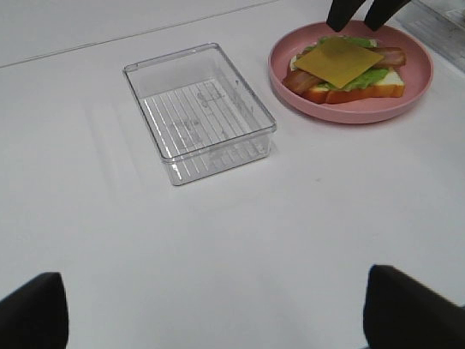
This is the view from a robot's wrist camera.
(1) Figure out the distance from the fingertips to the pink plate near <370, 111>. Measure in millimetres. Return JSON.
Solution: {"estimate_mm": 441}
